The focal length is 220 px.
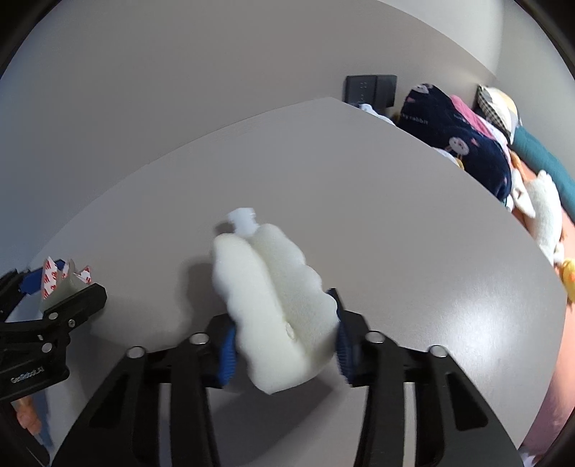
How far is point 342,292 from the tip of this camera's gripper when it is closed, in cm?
3.3

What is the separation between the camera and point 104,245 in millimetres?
160

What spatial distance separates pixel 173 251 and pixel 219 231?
0.131ft

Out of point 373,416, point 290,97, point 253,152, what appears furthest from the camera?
point 290,97

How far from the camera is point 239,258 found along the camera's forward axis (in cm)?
10.8

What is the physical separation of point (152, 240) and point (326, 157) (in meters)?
0.181

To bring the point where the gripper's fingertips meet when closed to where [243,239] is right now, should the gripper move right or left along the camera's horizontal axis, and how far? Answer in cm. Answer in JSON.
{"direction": "left", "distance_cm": 2.5}

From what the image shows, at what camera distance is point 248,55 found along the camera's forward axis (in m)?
0.202

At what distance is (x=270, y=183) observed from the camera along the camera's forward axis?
0.189 metres

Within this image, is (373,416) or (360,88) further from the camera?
(360,88)

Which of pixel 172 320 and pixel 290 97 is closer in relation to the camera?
pixel 172 320

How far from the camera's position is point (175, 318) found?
0.123 m

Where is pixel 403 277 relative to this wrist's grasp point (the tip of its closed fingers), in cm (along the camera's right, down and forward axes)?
(7.7, -1.3, 0.3)

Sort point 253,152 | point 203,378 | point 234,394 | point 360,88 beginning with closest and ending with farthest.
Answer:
point 203,378, point 234,394, point 253,152, point 360,88

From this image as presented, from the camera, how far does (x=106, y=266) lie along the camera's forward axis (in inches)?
5.78

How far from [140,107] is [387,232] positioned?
283 mm

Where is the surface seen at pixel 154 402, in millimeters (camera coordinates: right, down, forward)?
(-47, 57, 52)

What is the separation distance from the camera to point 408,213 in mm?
163

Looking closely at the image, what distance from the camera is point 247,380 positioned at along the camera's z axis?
0.337ft

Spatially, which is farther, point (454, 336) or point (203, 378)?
point (454, 336)

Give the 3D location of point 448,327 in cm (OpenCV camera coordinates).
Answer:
(10.6, 5.7, 10.9)

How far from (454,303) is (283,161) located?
0.638 feet

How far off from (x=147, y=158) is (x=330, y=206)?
0.231 meters

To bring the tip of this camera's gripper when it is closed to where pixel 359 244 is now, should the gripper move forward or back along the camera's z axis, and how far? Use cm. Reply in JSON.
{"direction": "forward", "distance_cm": 2.0}

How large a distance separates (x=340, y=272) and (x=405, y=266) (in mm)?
48

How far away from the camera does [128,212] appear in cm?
18.3

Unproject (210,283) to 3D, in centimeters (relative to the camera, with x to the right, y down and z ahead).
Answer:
(-5.1, 2.8, 13.8)
